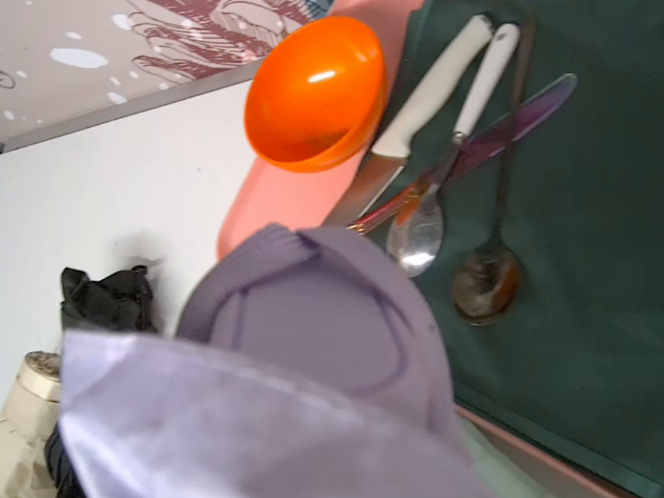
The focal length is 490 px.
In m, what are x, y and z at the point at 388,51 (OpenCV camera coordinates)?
(0.044, -0.147, 0.407)

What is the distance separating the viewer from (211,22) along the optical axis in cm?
50.0

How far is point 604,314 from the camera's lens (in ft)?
0.882

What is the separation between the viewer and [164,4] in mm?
487

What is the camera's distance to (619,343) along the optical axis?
26.1cm

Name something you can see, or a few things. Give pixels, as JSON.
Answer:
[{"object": "lilac umbrella", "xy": [280, 449]}]

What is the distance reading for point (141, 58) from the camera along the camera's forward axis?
550 millimetres

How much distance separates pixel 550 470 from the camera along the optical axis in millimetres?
263

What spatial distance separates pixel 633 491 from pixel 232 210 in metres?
0.323

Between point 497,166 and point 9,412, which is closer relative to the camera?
point 497,166

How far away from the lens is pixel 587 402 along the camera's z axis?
10.21 inches

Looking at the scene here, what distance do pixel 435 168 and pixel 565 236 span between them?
0.309ft

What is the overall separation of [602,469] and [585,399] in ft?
0.107

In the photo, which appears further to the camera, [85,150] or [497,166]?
[85,150]

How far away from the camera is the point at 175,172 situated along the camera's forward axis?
48.8 cm

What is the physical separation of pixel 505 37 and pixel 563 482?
0.858ft

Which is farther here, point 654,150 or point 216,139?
point 216,139

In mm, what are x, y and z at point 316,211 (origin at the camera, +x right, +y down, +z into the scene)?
(-12, -26, 388)
